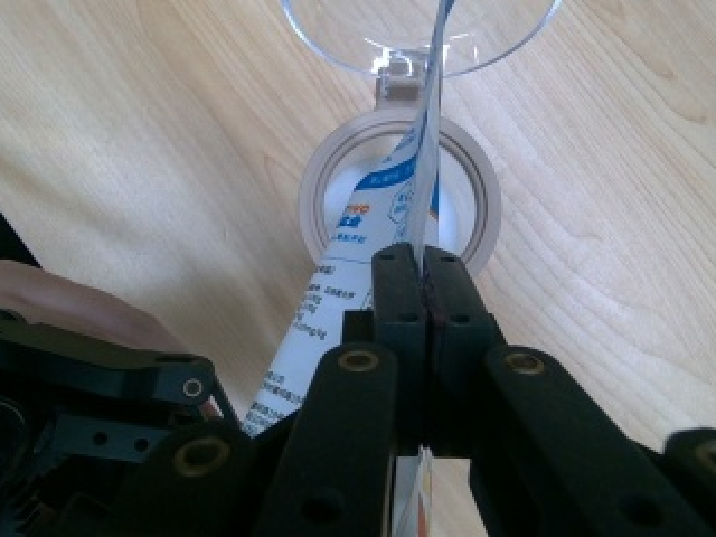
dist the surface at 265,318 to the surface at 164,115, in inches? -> About 5.1in
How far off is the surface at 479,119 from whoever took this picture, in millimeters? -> About 282mm
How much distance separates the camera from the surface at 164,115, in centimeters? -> About 28.1cm
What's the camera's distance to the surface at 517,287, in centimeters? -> About 28.0cm
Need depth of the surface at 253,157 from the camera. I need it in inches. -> About 11.0in
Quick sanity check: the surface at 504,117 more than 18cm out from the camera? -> Yes
